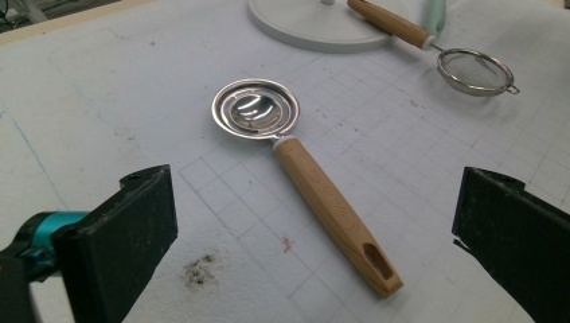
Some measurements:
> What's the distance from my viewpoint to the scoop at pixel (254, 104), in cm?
24.8 centimeters
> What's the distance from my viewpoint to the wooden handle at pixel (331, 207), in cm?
18.5 centimeters
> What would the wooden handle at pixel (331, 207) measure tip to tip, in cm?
12.1 centimeters
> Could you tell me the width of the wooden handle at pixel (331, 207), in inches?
0.8 inches
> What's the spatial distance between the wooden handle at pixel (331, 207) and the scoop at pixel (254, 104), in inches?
4.5 inches
